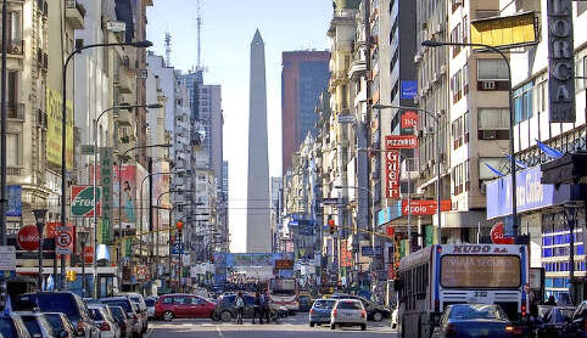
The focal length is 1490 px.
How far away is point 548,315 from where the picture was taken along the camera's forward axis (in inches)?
1676

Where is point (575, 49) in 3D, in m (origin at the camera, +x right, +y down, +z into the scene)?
(11.01, -4.68, 58.17)

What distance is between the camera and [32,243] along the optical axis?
54.4 m

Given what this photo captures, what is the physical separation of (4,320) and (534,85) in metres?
44.8

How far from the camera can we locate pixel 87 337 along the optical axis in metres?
34.2

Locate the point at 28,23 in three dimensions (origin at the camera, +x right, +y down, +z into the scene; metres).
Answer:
(-13.30, -7.31, 74.41)

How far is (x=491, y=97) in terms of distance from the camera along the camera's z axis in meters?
75.9

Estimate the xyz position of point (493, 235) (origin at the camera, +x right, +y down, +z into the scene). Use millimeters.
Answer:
(8414, 2787, 62642)

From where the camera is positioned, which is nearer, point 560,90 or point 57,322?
point 57,322

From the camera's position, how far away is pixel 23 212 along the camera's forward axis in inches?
2927

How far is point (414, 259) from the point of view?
43564 mm

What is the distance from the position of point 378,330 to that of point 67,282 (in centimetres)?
1688

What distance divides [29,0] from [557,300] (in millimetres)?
30515

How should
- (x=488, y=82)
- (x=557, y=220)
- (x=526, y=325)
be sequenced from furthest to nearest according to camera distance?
1. (x=488, y=82)
2. (x=557, y=220)
3. (x=526, y=325)

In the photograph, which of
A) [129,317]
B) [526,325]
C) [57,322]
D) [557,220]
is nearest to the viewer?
[57,322]

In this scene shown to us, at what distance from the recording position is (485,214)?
7995 centimetres

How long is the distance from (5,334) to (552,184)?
38174mm

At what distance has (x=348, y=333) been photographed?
6123 cm

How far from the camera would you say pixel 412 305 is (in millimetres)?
43550

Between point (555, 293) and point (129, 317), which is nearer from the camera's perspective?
point (129, 317)

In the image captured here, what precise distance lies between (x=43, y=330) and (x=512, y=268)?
16805 millimetres

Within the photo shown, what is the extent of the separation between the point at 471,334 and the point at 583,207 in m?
25.4

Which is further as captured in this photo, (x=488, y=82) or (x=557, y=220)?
(x=488, y=82)
